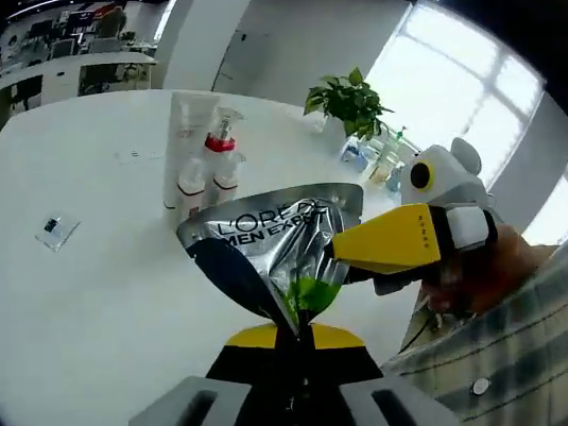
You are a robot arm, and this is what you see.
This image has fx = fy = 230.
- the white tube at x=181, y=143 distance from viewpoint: 0.226 m
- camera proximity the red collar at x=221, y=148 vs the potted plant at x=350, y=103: the red collar
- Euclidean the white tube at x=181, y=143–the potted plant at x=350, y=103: 0.823 m
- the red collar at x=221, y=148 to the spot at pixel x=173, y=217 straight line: 0.112 m
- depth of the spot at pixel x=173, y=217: 0.279 m
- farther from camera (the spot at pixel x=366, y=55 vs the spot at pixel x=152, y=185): the spot at pixel x=366, y=55
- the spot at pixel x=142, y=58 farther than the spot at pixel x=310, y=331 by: 1.429 m
